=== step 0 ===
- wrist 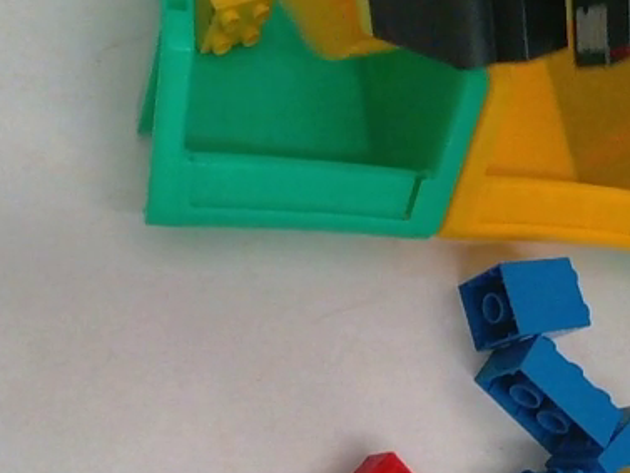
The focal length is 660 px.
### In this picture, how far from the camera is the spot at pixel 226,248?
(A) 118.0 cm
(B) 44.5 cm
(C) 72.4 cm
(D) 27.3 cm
D

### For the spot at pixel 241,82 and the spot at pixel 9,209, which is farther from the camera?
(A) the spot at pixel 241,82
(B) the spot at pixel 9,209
A

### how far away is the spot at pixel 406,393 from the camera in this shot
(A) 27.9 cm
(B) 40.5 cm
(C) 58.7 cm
A

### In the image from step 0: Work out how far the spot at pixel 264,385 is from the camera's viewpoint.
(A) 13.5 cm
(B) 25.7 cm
B

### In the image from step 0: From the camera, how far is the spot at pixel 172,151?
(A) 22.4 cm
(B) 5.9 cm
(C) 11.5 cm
A

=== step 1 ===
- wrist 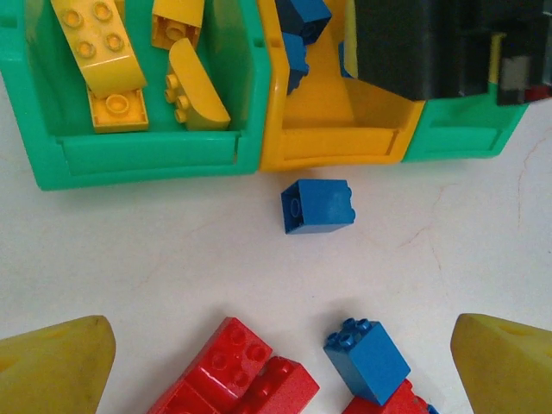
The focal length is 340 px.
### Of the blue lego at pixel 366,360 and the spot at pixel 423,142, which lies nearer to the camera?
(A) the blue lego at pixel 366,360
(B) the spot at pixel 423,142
A

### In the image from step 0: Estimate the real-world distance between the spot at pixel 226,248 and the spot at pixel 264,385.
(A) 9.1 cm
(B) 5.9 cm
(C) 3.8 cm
B

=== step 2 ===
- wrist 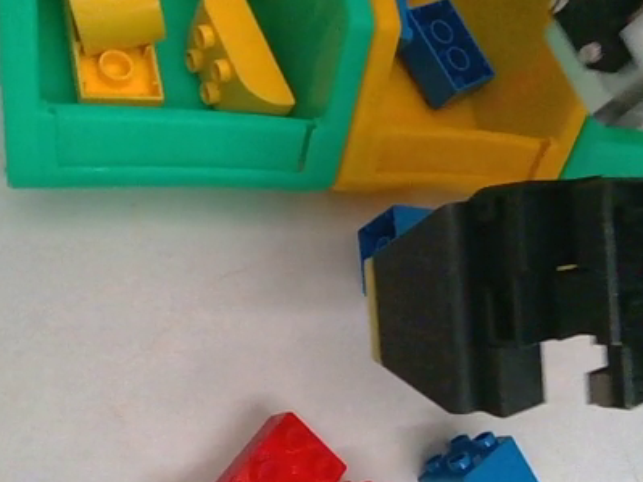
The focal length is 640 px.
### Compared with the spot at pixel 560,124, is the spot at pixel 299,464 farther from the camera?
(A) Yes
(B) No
B

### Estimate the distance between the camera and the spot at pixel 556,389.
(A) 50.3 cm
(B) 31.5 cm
B

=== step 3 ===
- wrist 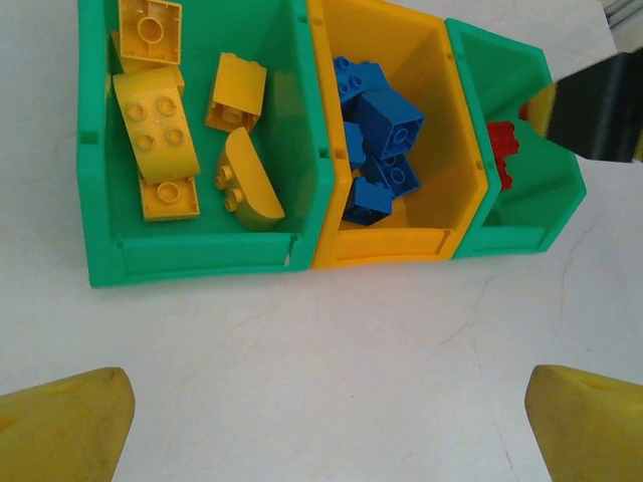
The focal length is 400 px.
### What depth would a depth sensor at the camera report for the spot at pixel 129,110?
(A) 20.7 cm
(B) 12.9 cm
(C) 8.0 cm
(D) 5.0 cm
A

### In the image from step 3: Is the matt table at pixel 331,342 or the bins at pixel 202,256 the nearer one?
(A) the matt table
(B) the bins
B

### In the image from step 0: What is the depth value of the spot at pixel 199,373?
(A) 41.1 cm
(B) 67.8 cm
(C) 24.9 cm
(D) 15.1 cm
C

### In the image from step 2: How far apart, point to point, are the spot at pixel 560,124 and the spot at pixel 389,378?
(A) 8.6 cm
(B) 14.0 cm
B

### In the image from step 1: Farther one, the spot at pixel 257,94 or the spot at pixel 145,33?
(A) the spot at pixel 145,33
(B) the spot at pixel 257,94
A

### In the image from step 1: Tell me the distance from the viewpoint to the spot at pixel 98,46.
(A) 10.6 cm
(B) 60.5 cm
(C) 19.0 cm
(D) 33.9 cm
C

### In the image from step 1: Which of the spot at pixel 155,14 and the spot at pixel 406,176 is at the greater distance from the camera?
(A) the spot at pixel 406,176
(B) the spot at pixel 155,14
A

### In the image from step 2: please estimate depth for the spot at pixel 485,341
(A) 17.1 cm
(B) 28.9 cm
A

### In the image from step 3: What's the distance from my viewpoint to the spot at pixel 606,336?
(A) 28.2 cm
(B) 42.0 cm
B

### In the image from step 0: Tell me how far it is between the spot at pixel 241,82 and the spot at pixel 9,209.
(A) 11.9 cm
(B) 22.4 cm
A

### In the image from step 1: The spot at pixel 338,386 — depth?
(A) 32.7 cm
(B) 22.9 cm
B

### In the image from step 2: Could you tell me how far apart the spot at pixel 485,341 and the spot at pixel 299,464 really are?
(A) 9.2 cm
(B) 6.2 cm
A

